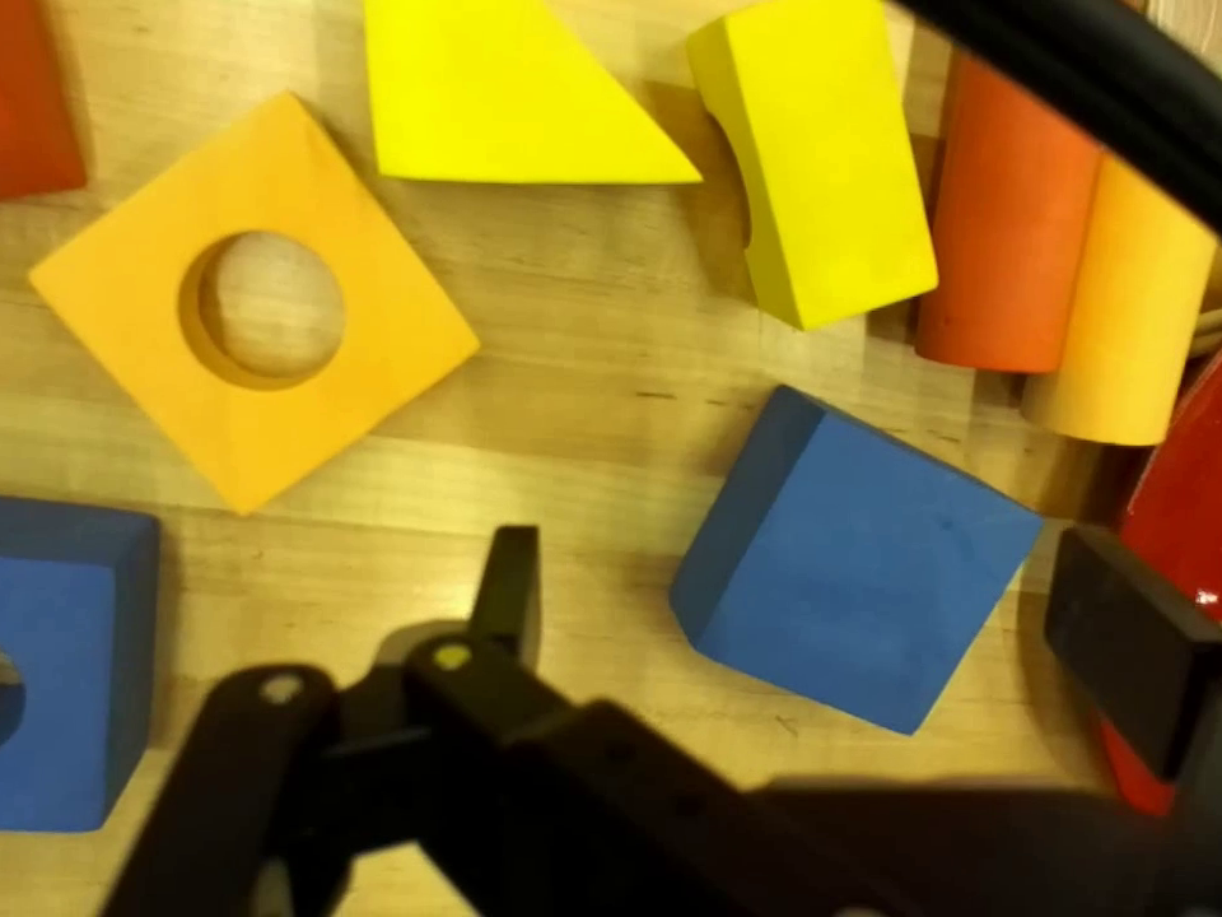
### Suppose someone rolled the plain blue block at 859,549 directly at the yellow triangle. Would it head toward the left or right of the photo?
Left.

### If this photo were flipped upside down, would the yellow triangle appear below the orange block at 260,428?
Yes.

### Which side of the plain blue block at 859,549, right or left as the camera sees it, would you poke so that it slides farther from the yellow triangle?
Left.

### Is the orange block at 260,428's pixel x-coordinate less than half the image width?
Yes.

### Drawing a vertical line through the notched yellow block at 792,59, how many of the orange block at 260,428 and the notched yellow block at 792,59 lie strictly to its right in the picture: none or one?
None.

